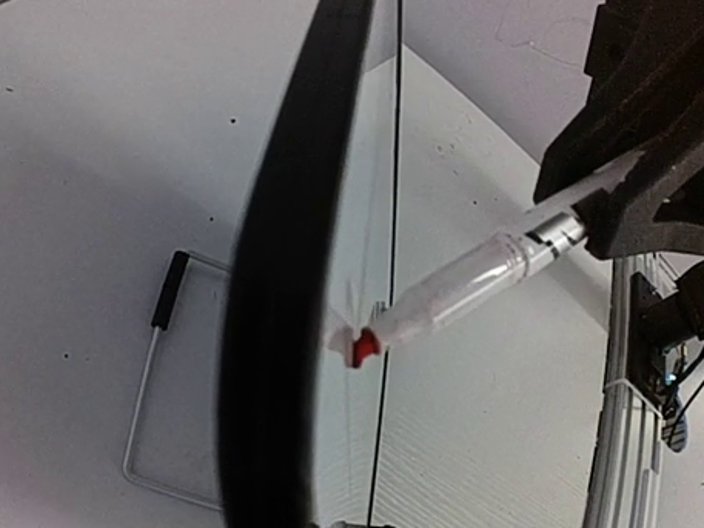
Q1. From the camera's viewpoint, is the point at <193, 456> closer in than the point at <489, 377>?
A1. yes

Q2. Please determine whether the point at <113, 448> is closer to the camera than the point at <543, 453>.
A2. yes

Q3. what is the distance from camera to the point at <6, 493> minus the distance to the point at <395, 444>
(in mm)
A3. Looks like -141 mm.

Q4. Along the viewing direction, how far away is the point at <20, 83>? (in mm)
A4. Around 336 mm.

